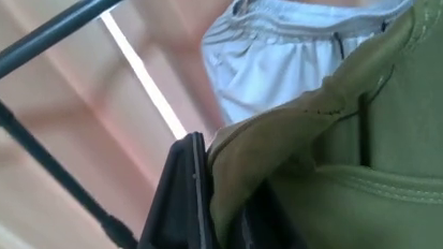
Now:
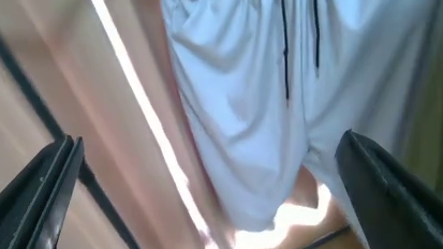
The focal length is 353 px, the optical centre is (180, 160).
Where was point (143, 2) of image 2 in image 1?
[184, 58]
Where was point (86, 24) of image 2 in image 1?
[126, 87]
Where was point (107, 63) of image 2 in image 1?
[151, 122]
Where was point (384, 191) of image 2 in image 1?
on the gripper
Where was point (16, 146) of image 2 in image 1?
[70, 202]
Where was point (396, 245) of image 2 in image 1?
on the gripper
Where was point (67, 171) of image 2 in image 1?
on the gripper
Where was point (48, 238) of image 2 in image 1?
on the gripper
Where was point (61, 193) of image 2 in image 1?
on the gripper
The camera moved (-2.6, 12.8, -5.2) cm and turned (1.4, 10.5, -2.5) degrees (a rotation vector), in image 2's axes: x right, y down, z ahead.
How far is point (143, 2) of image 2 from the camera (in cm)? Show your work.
Match in image 1: (184, 58)
Lens distortion: small
With the camera's turn undone = (184, 58) rotated by (-1.4, -10.5, 2.5) degrees = (123, 65)
Shift in y = 65 - 2 = 63 px
Pixels from centre = 65 - 160 = -95 px
Depth = (focal length × move down - pixels from centre × move ahead) / shift = (353 × 12.8 - (-95) × (-5.2)) / 63 = (4518.4 - 494) / 63 = 4024.4 / 63 = 63.9 cm
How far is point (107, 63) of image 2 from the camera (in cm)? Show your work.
Match in image 1: (151, 122)
Lens distortion: small
With the camera's turn undone = (151, 122) rotated by (-1.4, -10.5, 2.5) degrees = (86, 127)
Shift in y = 127 - 63 = 64 px
Pixels from centre = 127 - 160 = -33 px
Depth = (focal length × move down - pixels from centre × move ahead) / shift = (353 × 12.8 - (-33) × (-5.2)) / 64 = (4518.4 - 171.6) / 64 = 4346.8 / 64 = 67.9 cm
